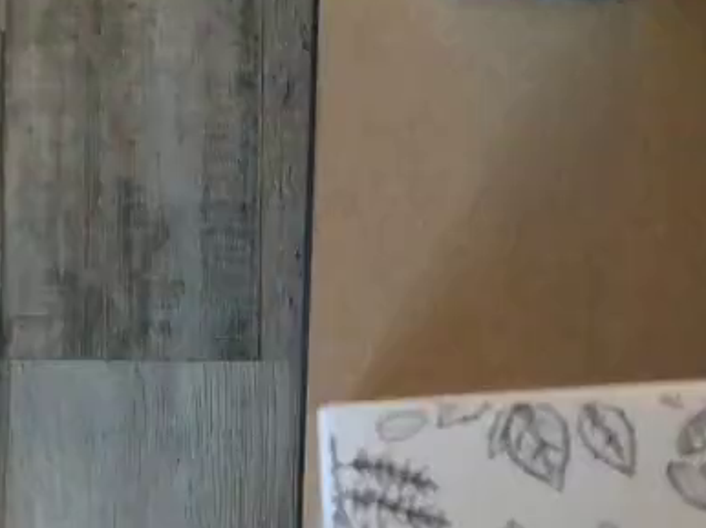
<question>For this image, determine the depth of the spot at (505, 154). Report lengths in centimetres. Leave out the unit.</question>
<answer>30.8</answer>
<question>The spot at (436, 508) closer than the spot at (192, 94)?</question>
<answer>Yes</answer>
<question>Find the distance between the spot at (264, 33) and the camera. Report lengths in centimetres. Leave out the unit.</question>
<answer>38.9</answer>
